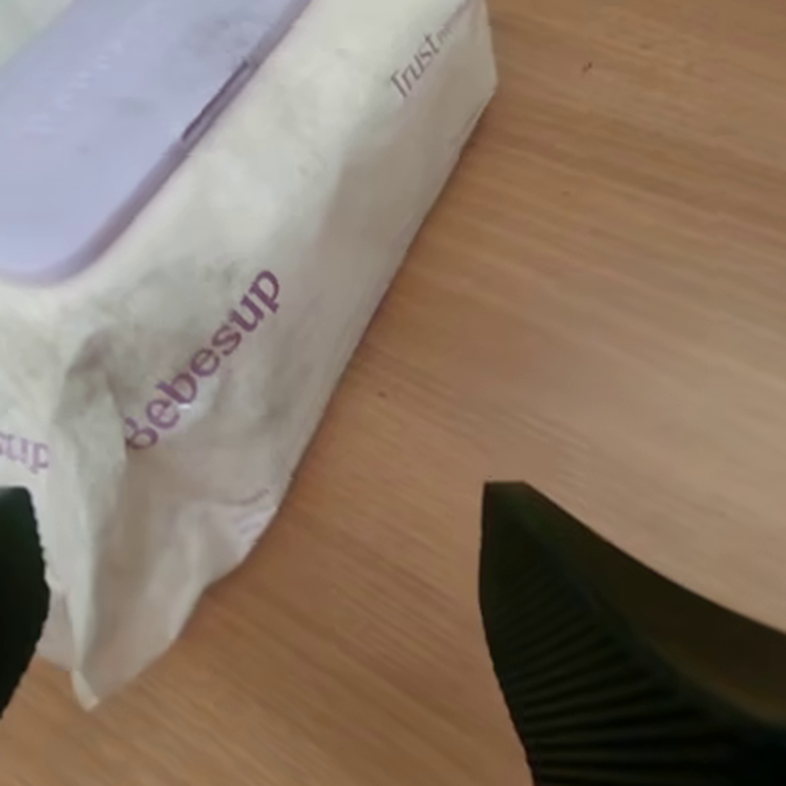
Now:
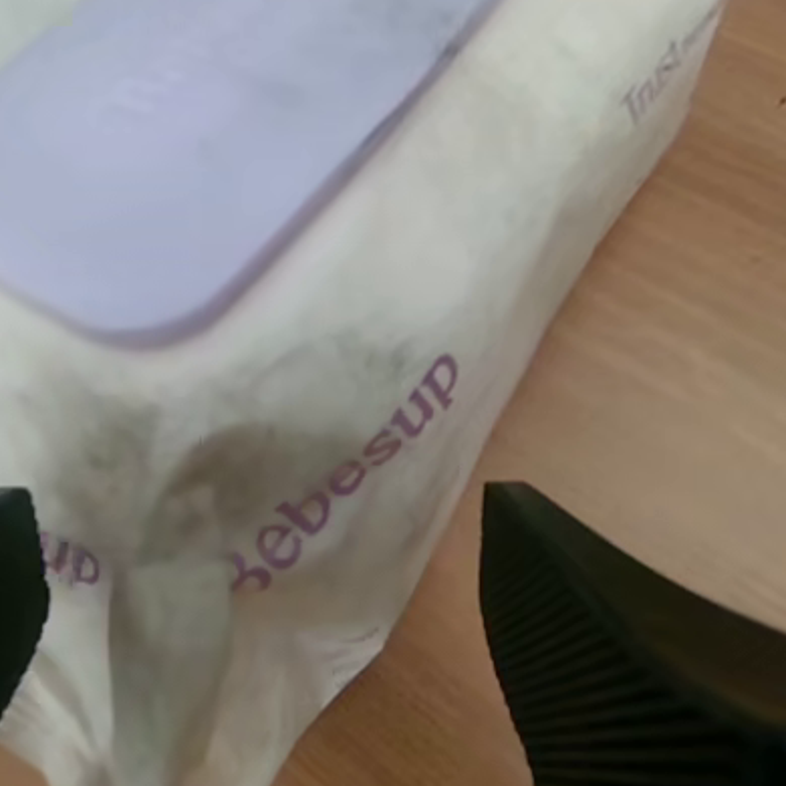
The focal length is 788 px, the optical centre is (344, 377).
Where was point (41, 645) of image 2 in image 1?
hidden
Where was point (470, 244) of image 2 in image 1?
[274, 194]
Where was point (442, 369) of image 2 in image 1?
[265, 282]
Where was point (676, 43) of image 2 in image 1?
[430, 36]
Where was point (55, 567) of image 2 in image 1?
[22, 459]
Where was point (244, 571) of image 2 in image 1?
[137, 430]
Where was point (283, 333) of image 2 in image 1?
[140, 264]
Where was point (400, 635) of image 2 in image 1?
[299, 507]
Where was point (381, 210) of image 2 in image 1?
[206, 177]
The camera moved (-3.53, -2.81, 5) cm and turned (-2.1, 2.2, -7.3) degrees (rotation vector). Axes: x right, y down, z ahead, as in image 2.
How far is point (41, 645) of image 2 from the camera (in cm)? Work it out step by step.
Match in image 1: hidden, so can't triangulate
Estimated depth ≈ 12.3 cm
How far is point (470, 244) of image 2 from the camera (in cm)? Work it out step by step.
Match in image 1: (274, 194)
Lens distortion: small
With the camera's turn undone = (274, 194) rotated by (2.1, -2.2, 7.3) degrees = (269, 153)
Disparity in x = 269 − 470 = -201 px
Pixels from centre = 269 − 344 = -75 px
Depth = (focal length × move right − pixels from centre × move ahead) ÷ disparity = (788 × (-3.53) − (-75) × 5) ÷ (-201) = (-2781.64 − (-375)) ÷ (-201) = -2406.64 ÷ (-201) = 12.0 cm
